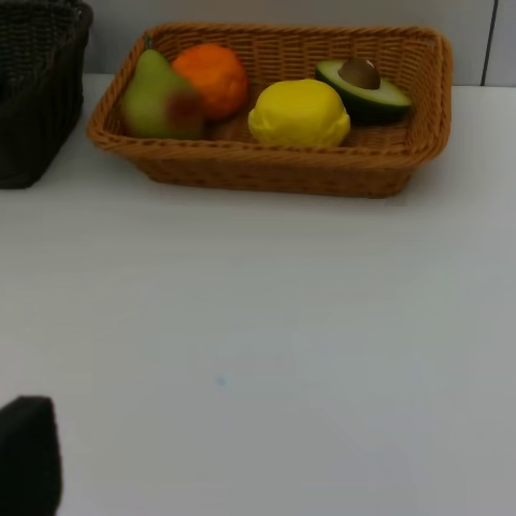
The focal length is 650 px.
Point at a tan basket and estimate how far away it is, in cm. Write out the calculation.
Position in the image: (278, 173)
Edges: (97, 106), (451, 113)
Apparent span = √((451 - 97)² + (113 - 106)²) = 354 px
Physical span ≈ 29.4 cm
Depth = focal length × physical span / apparent span = 650 × 29.4 / 354 = 54.0 cm
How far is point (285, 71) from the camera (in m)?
0.643
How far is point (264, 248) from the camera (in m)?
0.521
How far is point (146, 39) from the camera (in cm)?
62.3
